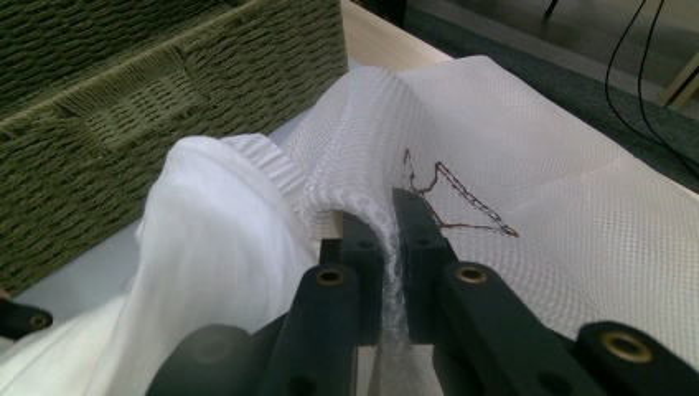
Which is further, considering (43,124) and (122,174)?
(122,174)

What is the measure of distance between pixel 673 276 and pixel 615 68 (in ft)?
4.450

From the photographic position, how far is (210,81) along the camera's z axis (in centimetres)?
28.9

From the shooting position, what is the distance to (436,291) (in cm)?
8.0

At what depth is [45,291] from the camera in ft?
0.935

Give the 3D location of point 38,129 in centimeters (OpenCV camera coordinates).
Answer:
(-20.3, -4.5, 23.3)

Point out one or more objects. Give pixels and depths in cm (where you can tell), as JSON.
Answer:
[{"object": "soft white garment", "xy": [215, 248], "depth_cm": 16.8}, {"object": "white mesh bag", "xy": [530, 165]}]

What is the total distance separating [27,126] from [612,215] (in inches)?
16.14

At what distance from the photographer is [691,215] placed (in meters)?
0.263

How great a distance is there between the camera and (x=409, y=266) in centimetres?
8.1

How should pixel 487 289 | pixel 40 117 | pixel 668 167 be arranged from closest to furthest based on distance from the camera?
pixel 487 289 → pixel 40 117 → pixel 668 167

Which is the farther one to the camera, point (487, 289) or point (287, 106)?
point (287, 106)

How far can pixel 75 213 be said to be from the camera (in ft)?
0.916

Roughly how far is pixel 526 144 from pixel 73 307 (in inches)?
15.46

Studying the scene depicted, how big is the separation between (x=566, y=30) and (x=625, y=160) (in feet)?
4.693

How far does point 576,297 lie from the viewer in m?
0.229

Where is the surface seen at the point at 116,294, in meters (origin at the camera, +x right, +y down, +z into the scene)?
(-0.181, 0.076, 0.277)

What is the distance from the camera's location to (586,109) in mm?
1187
